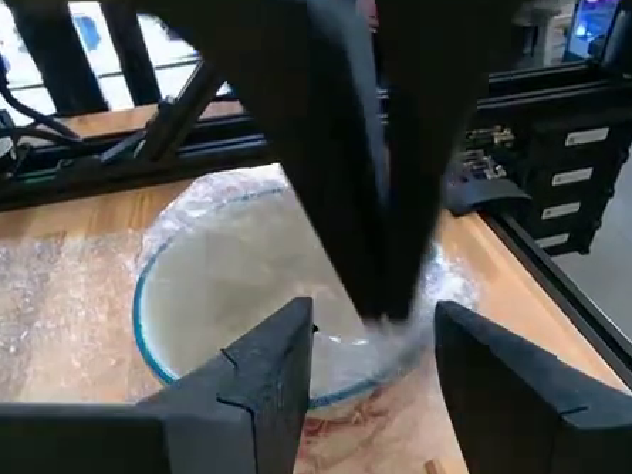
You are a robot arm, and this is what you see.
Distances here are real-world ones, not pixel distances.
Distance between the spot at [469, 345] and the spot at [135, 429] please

6.4 cm

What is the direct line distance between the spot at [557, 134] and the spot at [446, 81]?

32.0 cm

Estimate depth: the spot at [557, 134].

34.8 cm

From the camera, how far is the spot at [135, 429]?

3.5 cm

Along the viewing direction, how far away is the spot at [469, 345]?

8.3 cm

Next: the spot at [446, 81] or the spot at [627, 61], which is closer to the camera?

The spot at [446, 81]

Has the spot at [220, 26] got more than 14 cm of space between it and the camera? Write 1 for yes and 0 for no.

0

